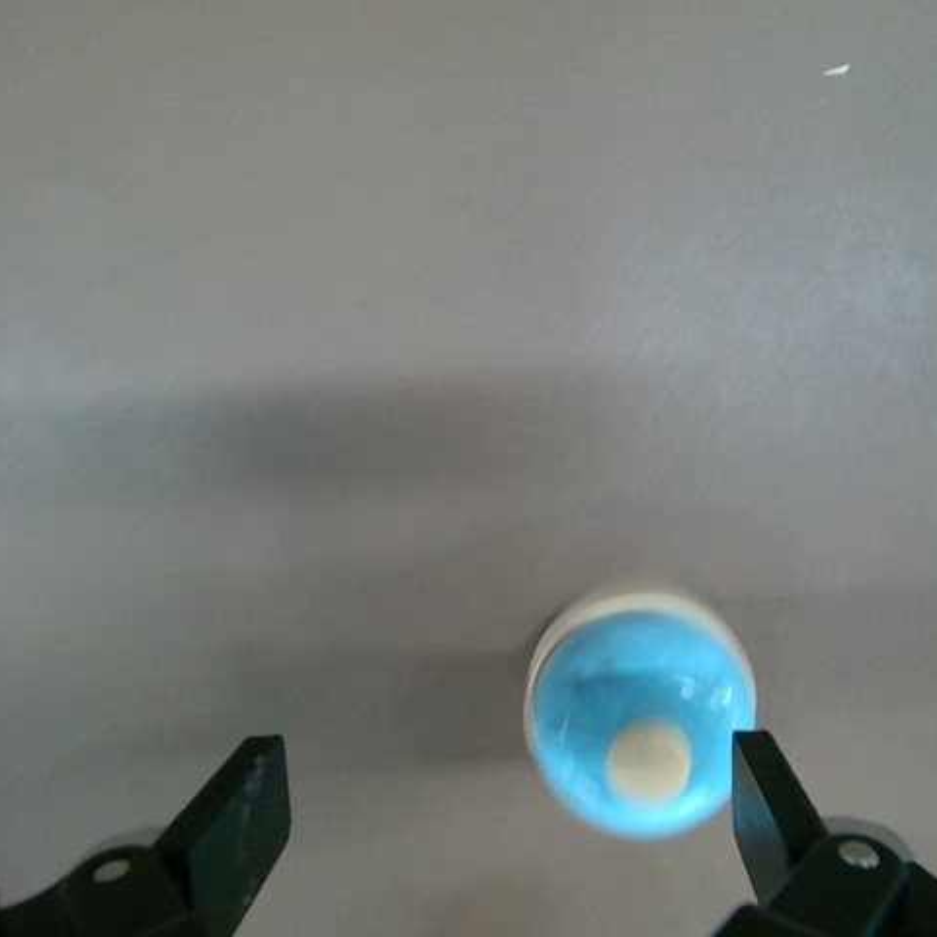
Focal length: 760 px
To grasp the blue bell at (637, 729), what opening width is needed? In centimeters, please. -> 6.0 cm
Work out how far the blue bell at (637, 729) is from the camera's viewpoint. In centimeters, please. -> 18.2 cm
